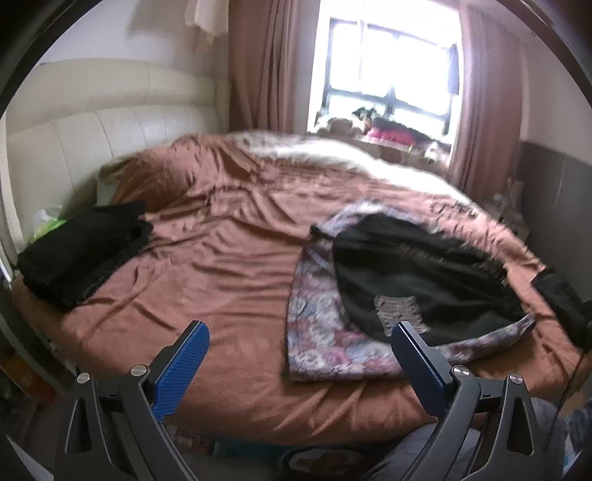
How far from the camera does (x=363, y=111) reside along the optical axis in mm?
1912

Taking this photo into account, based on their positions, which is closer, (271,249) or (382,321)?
(382,321)

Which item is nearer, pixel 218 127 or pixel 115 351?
pixel 115 351

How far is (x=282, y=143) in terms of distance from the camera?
4.068ft

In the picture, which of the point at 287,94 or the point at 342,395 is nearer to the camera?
the point at 342,395

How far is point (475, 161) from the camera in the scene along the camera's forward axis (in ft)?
4.174

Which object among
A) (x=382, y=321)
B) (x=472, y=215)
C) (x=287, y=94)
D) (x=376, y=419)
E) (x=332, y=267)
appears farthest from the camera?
(x=287, y=94)

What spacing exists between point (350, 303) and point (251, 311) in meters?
0.145

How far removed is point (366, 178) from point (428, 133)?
126.5 centimetres

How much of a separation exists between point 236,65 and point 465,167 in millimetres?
1940

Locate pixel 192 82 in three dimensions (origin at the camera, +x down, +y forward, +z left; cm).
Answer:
(-108.3, 100.3, 65.0)

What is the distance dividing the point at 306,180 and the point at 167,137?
0.758m

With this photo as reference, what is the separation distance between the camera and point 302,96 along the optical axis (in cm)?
141.2

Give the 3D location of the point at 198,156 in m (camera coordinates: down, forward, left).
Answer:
(-0.360, 0.713, 0.356)

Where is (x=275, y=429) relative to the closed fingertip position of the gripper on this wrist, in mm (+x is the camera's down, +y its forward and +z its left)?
(131, 39, 20)

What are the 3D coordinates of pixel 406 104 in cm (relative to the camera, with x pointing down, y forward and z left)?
(-170.9, 193.1, -124.1)

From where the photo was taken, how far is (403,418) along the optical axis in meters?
0.173

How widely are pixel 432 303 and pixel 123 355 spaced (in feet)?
1.494

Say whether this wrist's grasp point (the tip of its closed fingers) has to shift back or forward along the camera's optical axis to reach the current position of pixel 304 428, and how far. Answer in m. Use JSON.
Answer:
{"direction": "forward", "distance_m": 0.040}

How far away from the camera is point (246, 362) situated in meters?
0.228

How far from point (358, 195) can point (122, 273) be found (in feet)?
2.451

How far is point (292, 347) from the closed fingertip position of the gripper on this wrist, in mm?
136

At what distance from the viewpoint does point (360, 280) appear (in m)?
0.368

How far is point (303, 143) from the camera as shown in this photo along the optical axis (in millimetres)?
1321

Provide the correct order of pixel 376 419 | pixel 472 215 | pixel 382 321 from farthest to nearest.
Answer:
1. pixel 472 215
2. pixel 382 321
3. pixel 376 419

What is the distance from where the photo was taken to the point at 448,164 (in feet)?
4.781

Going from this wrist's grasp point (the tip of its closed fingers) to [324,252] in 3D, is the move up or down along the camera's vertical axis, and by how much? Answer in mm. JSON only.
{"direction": "up", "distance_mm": 41}
